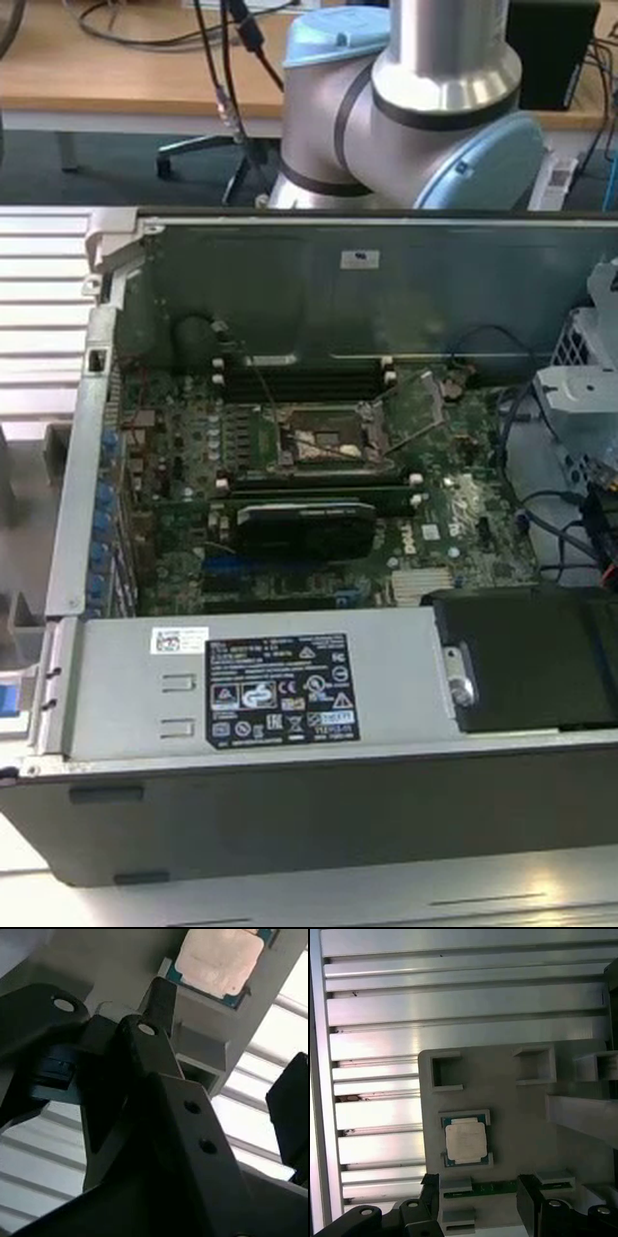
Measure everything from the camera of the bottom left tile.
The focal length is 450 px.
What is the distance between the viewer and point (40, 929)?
0.250 m

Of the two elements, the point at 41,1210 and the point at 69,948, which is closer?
the point at 69,948

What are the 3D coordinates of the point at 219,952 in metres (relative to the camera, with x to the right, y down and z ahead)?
(0.038, -0.075, 0.251)

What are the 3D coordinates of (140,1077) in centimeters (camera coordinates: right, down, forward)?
(-0.3, -0.1, 9.4)

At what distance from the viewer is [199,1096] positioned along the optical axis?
9.1 centimetres

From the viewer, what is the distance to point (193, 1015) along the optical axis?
290mm

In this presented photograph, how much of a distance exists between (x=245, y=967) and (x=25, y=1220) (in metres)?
0.306

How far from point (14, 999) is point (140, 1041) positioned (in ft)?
0.096

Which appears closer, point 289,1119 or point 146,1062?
point 146,1062

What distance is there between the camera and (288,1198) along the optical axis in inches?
3.37

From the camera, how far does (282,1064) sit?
0.310 m

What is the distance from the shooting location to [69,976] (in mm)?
286

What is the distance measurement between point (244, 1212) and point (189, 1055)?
0.656 feet

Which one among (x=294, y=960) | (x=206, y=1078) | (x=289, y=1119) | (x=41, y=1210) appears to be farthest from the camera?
(x=41, y=1210)

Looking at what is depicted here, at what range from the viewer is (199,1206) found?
0.066 m

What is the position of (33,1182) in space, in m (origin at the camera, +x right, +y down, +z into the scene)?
(-0.102, 0.084, 0.397)

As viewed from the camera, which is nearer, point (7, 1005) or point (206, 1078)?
point (7, 1005)

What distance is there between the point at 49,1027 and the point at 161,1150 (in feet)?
0.126

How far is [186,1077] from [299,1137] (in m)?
0.185

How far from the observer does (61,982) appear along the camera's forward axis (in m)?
0.289

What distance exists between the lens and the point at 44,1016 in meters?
0.101

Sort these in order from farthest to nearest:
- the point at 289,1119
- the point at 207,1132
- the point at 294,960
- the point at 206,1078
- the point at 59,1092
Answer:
the point at 206,1078
the point at 294,960
the point at 289,1119
the point at 59,1092
the point at 207,1132

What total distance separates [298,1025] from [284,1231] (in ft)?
0.773
